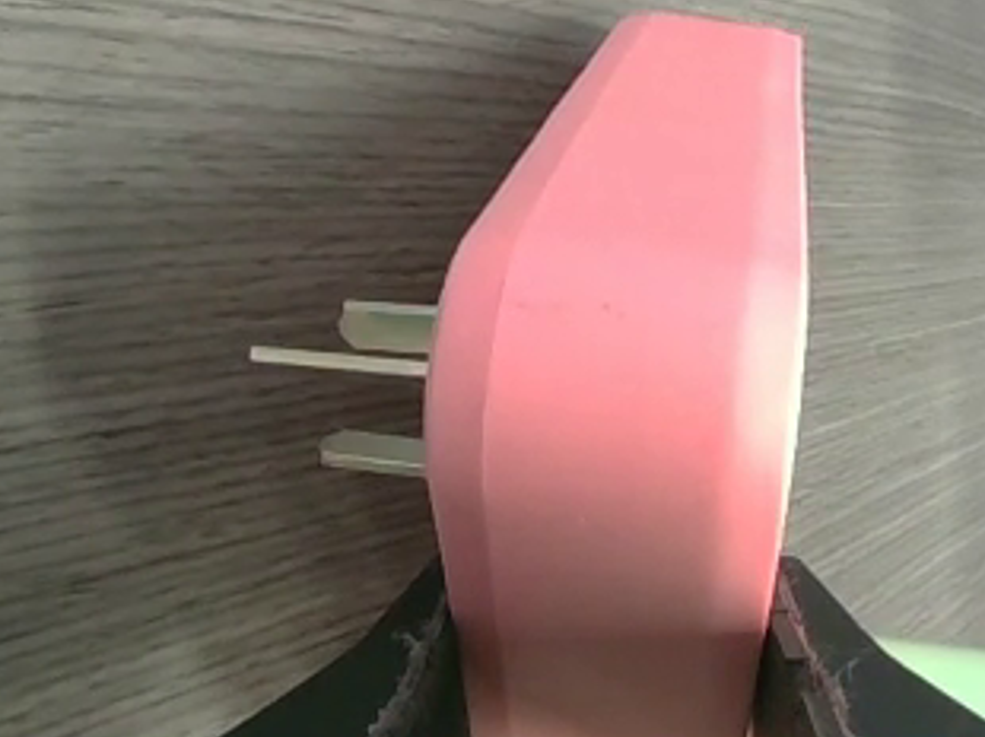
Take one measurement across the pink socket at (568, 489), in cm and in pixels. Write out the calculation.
True span ≈ 3.2 cm
Edge pixels: (426, 475), (787, 511)
Apparent span = √((787 - 426)² + (511 - 475)²) = 363 px
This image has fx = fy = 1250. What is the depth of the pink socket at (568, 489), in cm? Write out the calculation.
Distance from the camera = focal length × true span / apparent span = 1250 × 3.2 / 363 = 11.0 cm
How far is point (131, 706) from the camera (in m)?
0.142
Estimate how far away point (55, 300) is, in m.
0.133
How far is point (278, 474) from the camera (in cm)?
15.9
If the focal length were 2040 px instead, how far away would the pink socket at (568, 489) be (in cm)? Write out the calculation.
Distance from the camera = focal length × true span / apparent span = 2040 × 3.2 / 363 = 18.0 cm
